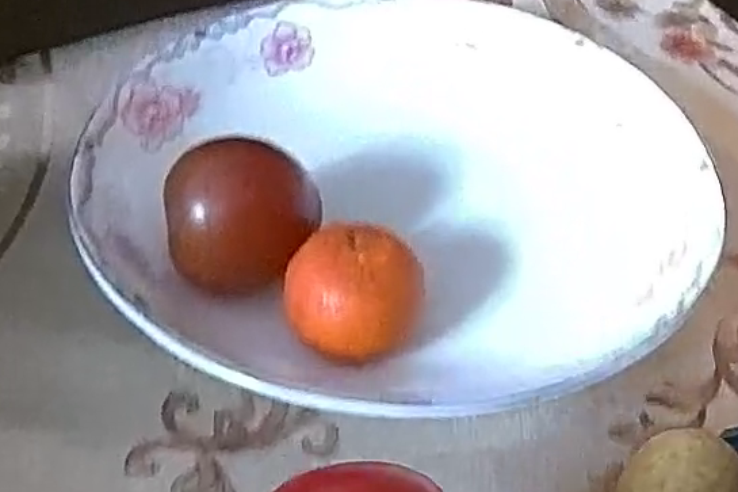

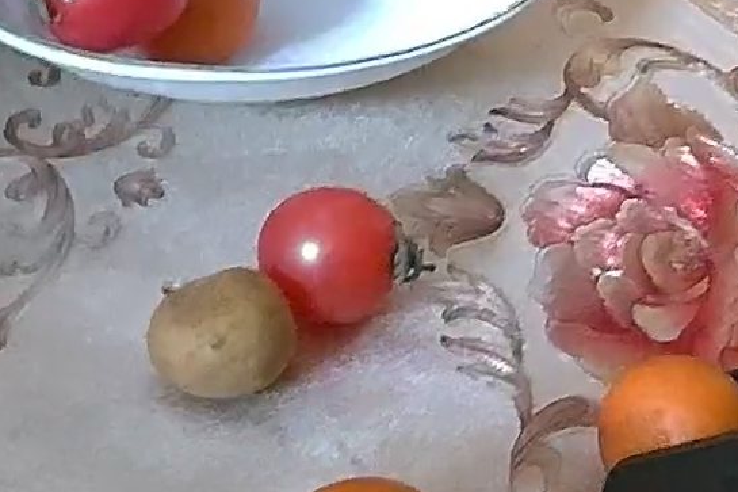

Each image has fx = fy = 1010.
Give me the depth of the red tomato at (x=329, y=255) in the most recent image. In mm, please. 199 millimetres.
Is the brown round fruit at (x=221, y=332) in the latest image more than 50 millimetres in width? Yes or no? No.
